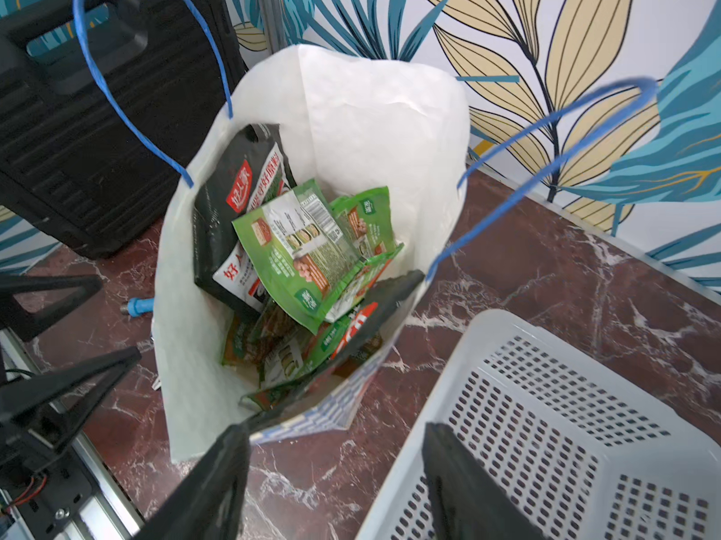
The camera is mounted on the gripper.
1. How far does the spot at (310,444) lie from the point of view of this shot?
39.3 centimetres
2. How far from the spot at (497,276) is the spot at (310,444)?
36.4 centimetres
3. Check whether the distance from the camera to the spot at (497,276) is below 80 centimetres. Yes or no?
yes
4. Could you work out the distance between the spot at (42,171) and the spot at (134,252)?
17.7 centimetres
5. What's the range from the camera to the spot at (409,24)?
51.4 centimetres
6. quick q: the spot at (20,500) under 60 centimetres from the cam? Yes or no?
yes
